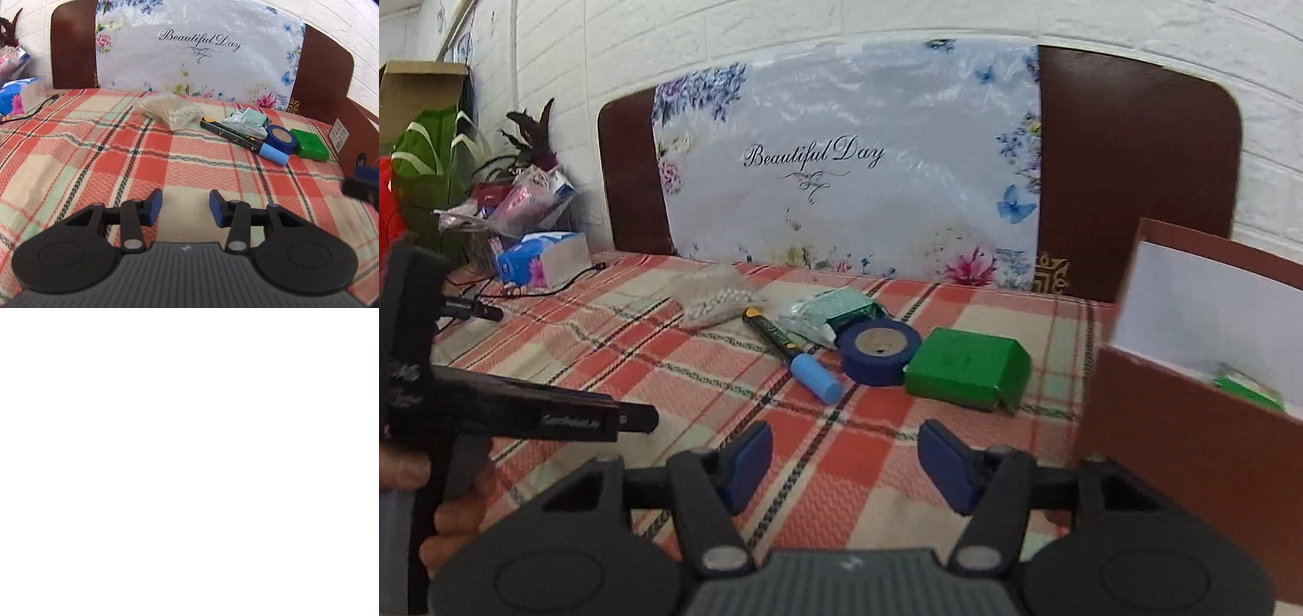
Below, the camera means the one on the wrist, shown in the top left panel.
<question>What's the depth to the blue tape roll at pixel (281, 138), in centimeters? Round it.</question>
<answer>23 cm.</answer>
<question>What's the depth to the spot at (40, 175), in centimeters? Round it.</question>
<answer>15 cm.</answer>
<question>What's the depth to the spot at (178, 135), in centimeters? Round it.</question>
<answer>23 cm.</answer>
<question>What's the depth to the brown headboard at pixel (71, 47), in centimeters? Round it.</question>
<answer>31 cm.</answer>
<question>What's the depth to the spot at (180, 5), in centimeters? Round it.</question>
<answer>26 cm.</answer>
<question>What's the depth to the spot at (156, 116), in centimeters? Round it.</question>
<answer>25 cm.</answer>
